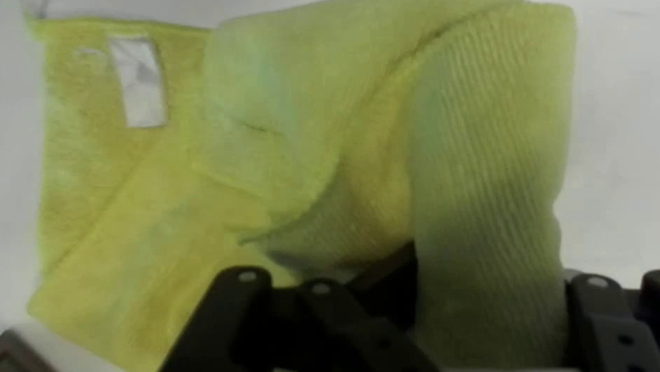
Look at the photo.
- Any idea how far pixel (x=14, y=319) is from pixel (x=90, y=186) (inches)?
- 3.2 in.
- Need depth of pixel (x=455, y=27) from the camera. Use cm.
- 14.0 cm.
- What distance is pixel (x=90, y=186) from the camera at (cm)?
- 22.7 cm.
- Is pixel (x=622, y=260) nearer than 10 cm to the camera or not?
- No.
